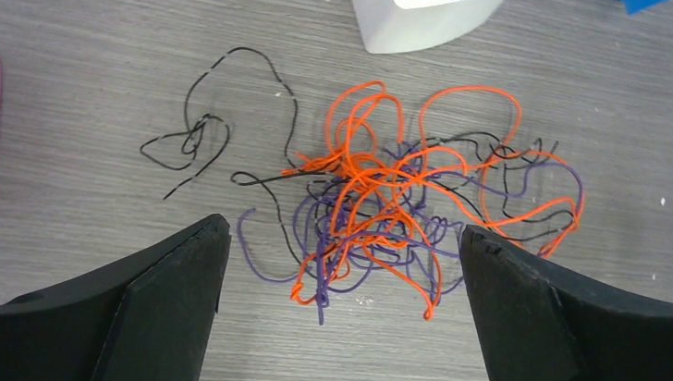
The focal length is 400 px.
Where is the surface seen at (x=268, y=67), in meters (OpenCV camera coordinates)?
(-0.045, -0.083, 0.268)

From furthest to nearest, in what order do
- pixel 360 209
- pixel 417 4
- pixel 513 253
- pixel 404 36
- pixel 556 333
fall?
1. pixel 360 209
2. pixel 404 36
3. pixel 417 4
4. pixel 513 253
5. pixel 556 333

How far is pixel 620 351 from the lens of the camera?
6.2 cm

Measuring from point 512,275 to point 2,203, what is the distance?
11.76 inches

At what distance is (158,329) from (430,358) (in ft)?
0.805

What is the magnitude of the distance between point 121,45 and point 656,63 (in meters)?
0.392

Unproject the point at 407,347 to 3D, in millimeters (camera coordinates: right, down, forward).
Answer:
(53, 116, 295)

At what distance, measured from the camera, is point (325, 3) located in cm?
26.9

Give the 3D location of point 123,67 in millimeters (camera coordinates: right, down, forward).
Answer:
(-136, -79, 258)

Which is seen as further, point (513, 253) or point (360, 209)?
point (360, 209)

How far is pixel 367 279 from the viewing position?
0.942 feet

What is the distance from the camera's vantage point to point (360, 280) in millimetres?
284

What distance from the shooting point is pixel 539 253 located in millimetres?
300

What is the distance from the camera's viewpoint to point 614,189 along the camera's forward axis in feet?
0.999

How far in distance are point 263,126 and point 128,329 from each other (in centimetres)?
19.8

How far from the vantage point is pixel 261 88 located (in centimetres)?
26.8

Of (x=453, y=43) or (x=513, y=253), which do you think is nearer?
(x=513, y=253)

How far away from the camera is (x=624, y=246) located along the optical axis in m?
0.309

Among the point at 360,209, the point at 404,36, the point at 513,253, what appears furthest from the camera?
the point at 360,209

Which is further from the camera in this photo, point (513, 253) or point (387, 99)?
point (387, 99)

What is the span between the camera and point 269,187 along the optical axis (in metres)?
0.274

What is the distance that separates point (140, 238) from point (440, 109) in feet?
0.733

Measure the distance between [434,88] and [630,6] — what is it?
5.78 inches
